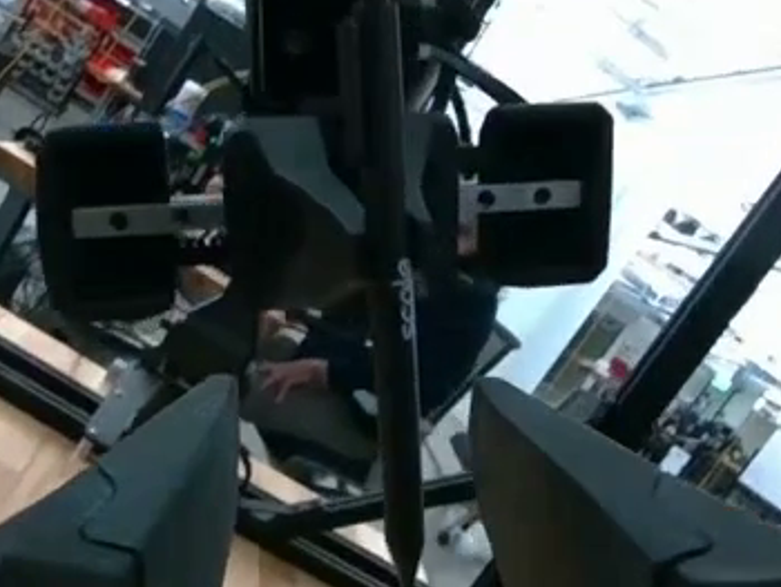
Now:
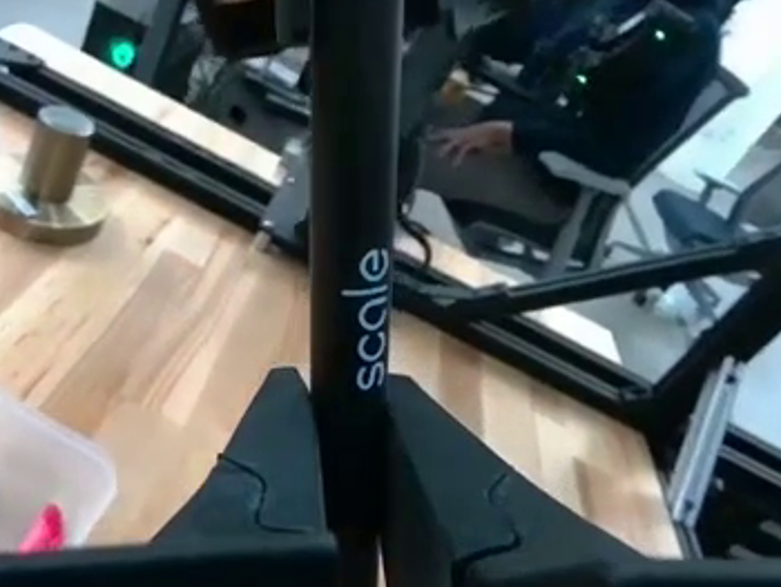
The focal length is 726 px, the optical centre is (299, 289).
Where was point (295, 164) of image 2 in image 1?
[122, 377]
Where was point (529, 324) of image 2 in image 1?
[345, 543]
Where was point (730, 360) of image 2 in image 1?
hidden
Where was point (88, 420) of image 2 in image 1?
out of view
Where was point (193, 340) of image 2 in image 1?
hidden
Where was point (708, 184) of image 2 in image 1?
hidden
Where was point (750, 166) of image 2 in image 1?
hidden
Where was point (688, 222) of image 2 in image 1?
hidden
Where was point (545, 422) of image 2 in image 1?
out of view
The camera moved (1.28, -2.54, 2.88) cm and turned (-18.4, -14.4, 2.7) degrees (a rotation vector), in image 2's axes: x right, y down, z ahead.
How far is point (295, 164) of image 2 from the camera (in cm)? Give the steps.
Same point in image 1: (122, 377)
Lens distortion: small
Without the rotation = (122, 377) rotated by (18.4, 14.4, -2.7) degrees = (307, 145)
Parallax in y = 145 - 164 = -19 px
Pixels from centre = 145 - 289 = -144 px
Depth = (focal length * move down - pixels from centre * move ahead) / parallax = (726 * (-2.54) - (-144) * 2.88) / (-19) = (-1844.04 - (-414.72)) / (-19) = -1429.32 / (-19) = 75.2 cm
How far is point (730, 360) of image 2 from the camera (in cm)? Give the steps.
Same point in image 1: hidden, so can't triangulate
Depth: about 63.7 cm
